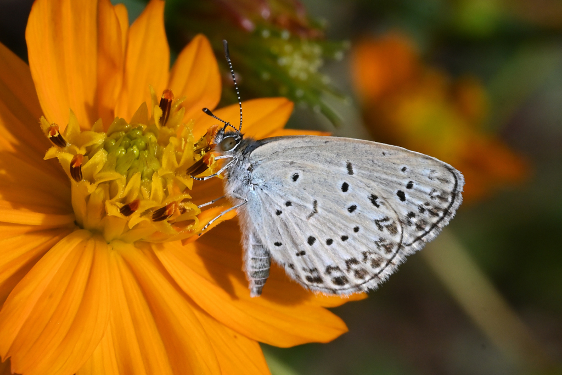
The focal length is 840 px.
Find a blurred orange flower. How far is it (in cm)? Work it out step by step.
Position in the image: (431, 113)
Edges: (353, 47), (513, 182)
Apparent size = sqrt((513 - 353)**2 + (182 - 47)**2) = 209 px
True size ~ 2.1 cm
Depth = focal length * true size / apparent size = 840 * 2.1 / 209 = 8.4 cm
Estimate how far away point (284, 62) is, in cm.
5.9
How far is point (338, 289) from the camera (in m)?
0.048
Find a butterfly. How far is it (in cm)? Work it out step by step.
Position in the image: (331, 205)
Edges: (196, 178), (448, 221)
Apparent size = sqrt((448 - 196)**2 + (221 - 178)**2) = 256 px
True size ~ 1.5 cm
Depth = focal length * true size / apparent size = 840 * 1.5 / 256 = 4.9 cm
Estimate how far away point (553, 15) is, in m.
0.086
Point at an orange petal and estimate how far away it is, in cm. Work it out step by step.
Position in the image: (234, 298)
Edges: (155, 245), (330, 340)
Apparent size = sqrt((330 - 155)**2 + (340 - 245)**2) = 199 px
True size ~ 1.2 cm
Depth = focal length * true size / apparent size = 840 * 1.2 / 199 = 5.1 cm
